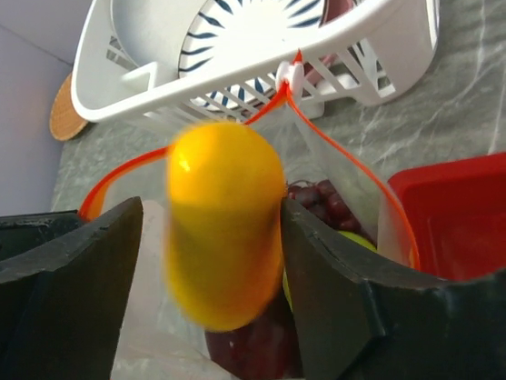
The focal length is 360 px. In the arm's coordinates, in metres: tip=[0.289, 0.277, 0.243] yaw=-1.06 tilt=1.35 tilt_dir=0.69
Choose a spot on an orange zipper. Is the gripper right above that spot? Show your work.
Orange zipper: pixel (111, 182)
Where the gripper would land: (209, 208)
Error right in the picture ≈ -0.048 m
Error up in the picture ≈ 0.018 m
Picture right, in the arm's axes = (cos(yaw), sin(yaw)) = (cos(-1.06), sin(-1.06)) = (0.489, -0.872)
Picture up, in the arm's axes = (-sin(yaw), cos(yaw)) = (0.872, 0.489)
Move = error right · picture right + error up · picture up = -0.048 · (0.489, -0.872) + 0.018 · (0.872, 0.489) = (-0.008, 0.051) m
New position = tip + move = (0.289, 0.277) + (-0.008, 0.051) = (0.281, 0.328) m
Distance to move = √((-0.008)² + 0.051²) = 0.052 m
Lined up (within 0.02 m)? 0.052 ≥ 0.02, so no
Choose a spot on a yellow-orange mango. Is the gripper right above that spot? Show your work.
Yellow-orange mango: pixel (224, 230)
Where the gripper would land: (209, 208)
Error right in the picture ≈ 0.006 m
Error up in the picture ≈ -0.009 m
Picture right, in the arm's axes = (cos(yaw), sin(yaw)) = (cos(-1.06), sin(-1.06)) = (0.489, -0.872)
Picture up, in the arm's axes = (-sin(yaw), cos(yaw)) = (0.872, 0.489)
Move = error right · picture right + error up · picture up = 0.006 · (0.489, -0.872) + (-0.009) · (0.872, 0.489) = (-0.005, -0.010) m
New position = tip + move = (0.289, 0.277) + (-0.005, -0.010) = (0.284, 0.267) m
Distance to move = √((-0.005)² + (-0.010)²) = 0.011 m
Lined up (within 0.02 m)? 0.011 < 0.02, so yes
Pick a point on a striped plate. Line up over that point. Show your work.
Striped plate: pixel (261, 12)
Where the gripper would land: (209, 208)
Error right in the picture ≈ -0.064 m (measured in the arm's xy plane; from this camera angle, the point appears right of the landing spot)
Error up in the picture ≈ 0.287 m
Picture right, in the arm's axes = (cos(yaw), sin(yaw)) = (cos(-1.06), sin(-1.06)) = (0.489, -0.872)
Picture up, in the arm's axes = (-sin(yaw), cos(yaw)) = (0.872, 0.489)
Move = error right · picture right + error up · picture up = -0.064 · (0.489, -0.872) + 0.287 · (0.872, 0.489) = (0.219, 0.196) m
New position = tip + move = (0.289, 0.277) + (0.219, 0.196) = (0.508, 0.473) m
Distance to move = √(0.219² + 0.196²) = 0.294 m
Lined up to begin with (within 0.02 m)? 0.294 ≥ 0.02, so no
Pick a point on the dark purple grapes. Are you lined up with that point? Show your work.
Dark purple grapes: pixel (315, 199)
Where the gripper would land: (209, 208)
Error right in the picture ≈ -0.021 m (measured in the arm's xy plane; from this camera angle, the point appears right of the landing spot)
Error up in the picture ≈ 0.050 m
Picture right, in the arm's axes = (cos(yaw), sin(yaw)) = (cos(-1.06), sin(-1.06)) = (0.489, -0.872)
Picture up, in the arm's axes = (-sin(yaw), cos(yaw)) = (0.872, 0.489)
Move = error right · picture right + error up · picture up = -0.021 · (0.489, -0.872) + 0.050 · (0.872, 0.489) = (0.033, 0.043) m
New position = tip + move = (0.289, 0.277) + (0.033, 0.043) = (0.322, 0.320) m
Distance to move = √(0.033² + 0.043²) = 0.054 m
Lined up (within 0.02 m)? 0.054 ≥ 0.02, so no
